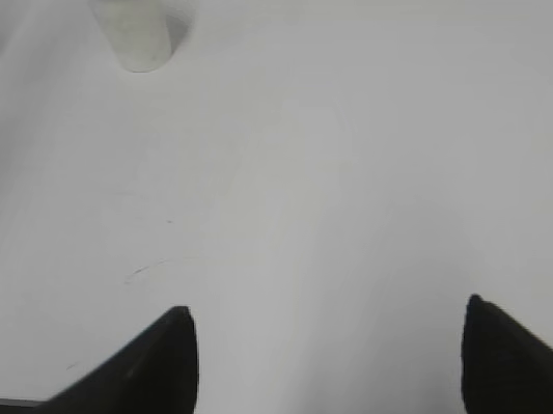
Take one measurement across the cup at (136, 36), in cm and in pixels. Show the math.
Real span ≈ 5.9 cm
Edge pixels: (105, 36), (170, 36)
Apparent span = 170 - 105 = 65 px
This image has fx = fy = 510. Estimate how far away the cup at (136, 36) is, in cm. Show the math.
Depth = focal length · real span / apparent span = 510 · 5.9 / 65 = 46.3 cm
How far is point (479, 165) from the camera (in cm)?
43.2
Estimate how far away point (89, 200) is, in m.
0.414
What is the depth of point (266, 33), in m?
0.536
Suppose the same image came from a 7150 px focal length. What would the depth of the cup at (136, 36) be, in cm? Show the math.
Depth = focal length · real span / apparent span = 7150 · 5.9 / 65 = 649.0 cm
